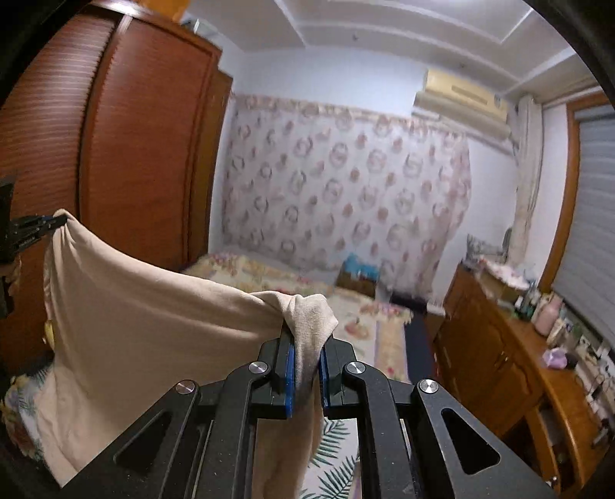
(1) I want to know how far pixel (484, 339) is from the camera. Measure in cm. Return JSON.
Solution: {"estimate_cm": 115.2}
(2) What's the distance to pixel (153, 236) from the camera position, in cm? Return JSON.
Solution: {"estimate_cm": 101.2}
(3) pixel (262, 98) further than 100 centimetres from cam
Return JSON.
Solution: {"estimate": true}
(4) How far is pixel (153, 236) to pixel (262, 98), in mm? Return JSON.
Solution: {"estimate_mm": 1636}
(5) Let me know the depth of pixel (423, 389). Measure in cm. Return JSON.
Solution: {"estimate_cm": 6.5}
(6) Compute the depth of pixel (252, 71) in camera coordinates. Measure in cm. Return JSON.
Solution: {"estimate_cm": 175.8}
